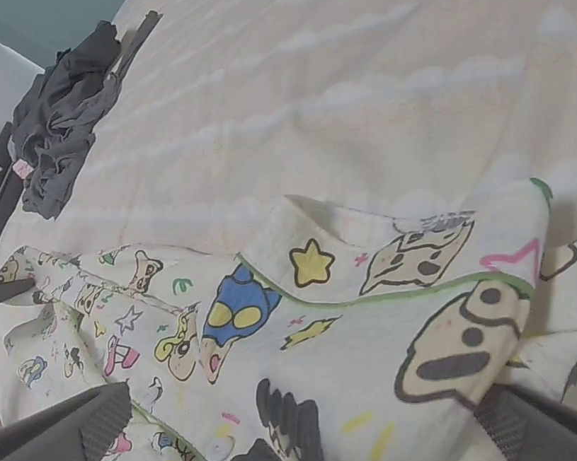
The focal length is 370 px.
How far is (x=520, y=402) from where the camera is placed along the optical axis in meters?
0.072

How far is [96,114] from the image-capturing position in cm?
62.9

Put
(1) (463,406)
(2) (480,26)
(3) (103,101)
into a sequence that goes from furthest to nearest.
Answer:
(3) (103,101) → (2) (480,26) → (1) (463,406)

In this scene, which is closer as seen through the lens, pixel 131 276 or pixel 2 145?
pixel 131 276

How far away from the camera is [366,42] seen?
22.7cm

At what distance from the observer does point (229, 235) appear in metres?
0.243

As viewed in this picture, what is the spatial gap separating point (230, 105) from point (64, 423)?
290 mm

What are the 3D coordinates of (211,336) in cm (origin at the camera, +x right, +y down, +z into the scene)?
(-3.8, 5.2, 17.5)

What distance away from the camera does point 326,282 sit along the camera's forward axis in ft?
0.561

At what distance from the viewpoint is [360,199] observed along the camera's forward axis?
0.613 feet

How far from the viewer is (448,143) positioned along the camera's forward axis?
0.164 meters

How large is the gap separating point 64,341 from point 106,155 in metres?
0.295

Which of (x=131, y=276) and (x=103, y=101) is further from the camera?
(x=103, y=101)

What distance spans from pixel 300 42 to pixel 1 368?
683 mm

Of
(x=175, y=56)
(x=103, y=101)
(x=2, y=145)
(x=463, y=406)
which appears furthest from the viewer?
(x=2, y=145)

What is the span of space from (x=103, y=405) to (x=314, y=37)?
0.920ft

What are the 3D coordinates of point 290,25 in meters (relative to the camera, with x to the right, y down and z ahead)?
(0.002, -0.183, 0.301)

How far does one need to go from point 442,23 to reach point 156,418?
299 millimetres

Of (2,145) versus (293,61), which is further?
(2,145)

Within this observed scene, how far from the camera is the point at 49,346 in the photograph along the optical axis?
0.341 m

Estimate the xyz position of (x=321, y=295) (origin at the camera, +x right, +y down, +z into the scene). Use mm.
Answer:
(15, 30, 168)

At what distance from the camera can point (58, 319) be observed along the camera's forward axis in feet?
1.126

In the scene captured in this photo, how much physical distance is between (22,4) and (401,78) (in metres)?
2.443
